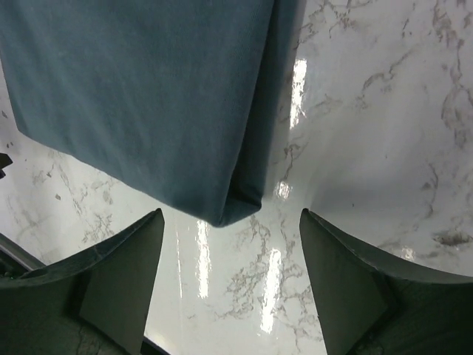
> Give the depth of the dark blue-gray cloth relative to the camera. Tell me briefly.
The distance from the camera to the dark blue-gray cloth is 14.6 centimetres.
